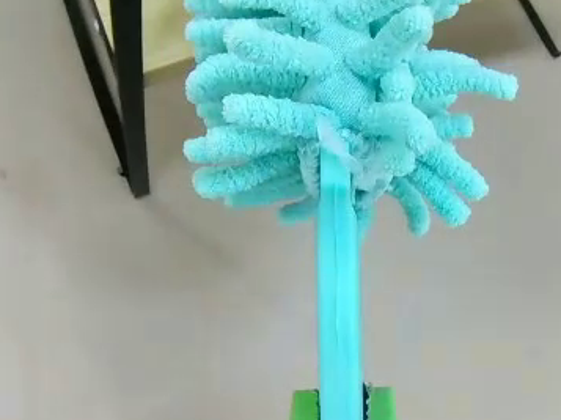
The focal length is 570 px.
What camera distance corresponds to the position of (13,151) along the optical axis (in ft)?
1.219

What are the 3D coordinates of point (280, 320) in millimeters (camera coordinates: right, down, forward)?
(0, 74, 380)

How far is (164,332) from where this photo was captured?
36.2cm

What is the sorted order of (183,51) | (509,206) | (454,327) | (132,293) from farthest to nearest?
(509,206), (454,327), (132,293), (183,51)

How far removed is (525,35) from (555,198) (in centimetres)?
16.5

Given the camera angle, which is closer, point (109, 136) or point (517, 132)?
point (109, 136)

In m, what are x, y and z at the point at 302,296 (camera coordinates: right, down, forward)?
(0.015, 0.059, 0.388)

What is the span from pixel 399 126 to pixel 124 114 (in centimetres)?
16.7

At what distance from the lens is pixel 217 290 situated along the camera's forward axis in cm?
37.7

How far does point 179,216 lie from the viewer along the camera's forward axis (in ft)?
1.263

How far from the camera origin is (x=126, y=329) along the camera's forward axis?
14.07 inches

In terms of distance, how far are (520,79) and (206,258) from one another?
0.323 metres

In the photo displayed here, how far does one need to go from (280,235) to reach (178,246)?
0.071 m

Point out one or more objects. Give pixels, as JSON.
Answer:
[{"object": "duster", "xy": [337, 47]}]

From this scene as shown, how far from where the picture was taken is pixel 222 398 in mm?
358

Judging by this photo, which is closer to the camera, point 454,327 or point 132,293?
point 132,293

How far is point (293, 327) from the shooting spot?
1.248 ft

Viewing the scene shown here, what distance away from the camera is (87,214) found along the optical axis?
37.2 centimetres
